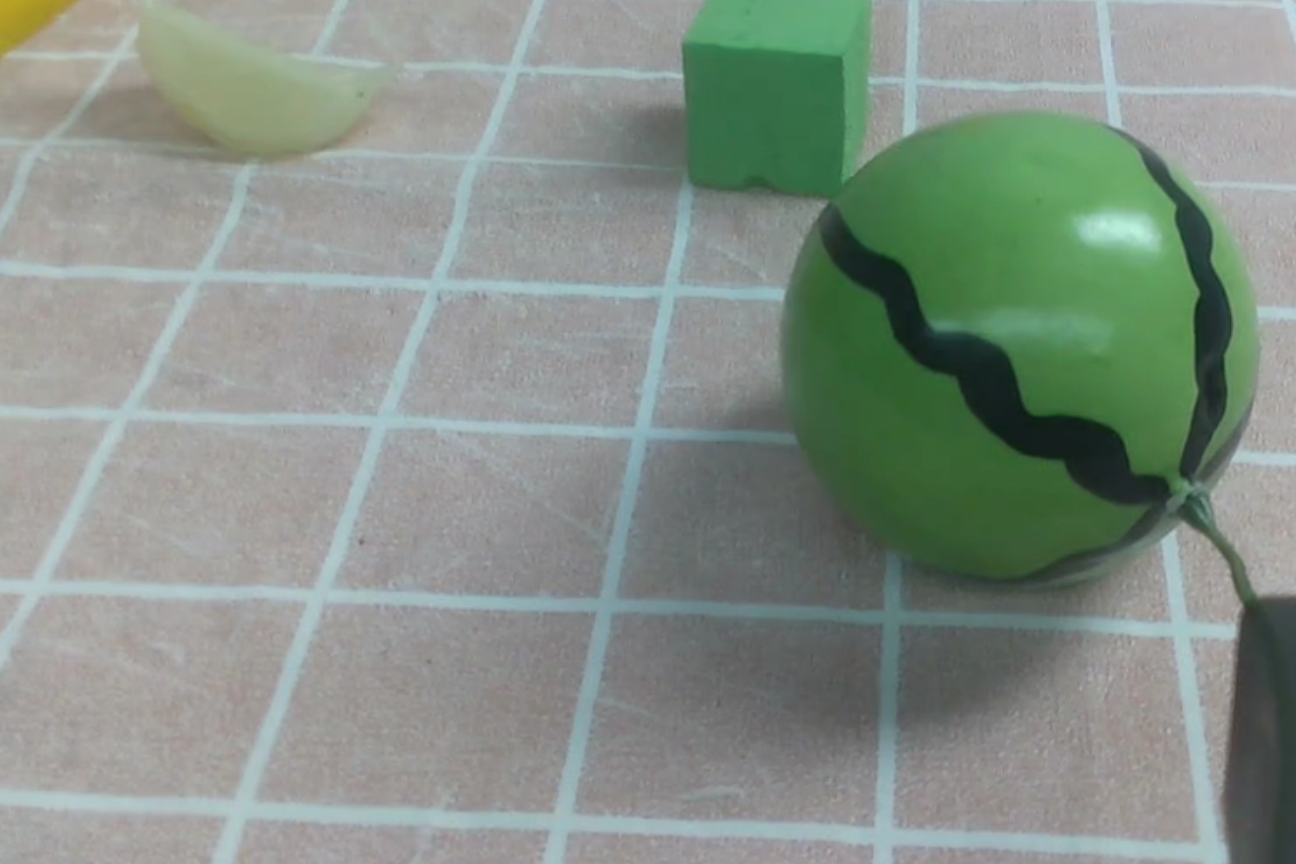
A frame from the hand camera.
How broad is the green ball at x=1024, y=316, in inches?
2.8in.
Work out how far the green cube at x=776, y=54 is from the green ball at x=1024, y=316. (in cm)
12.1cm.
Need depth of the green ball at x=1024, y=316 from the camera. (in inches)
8.9in.
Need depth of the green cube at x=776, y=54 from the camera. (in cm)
32.6cm.
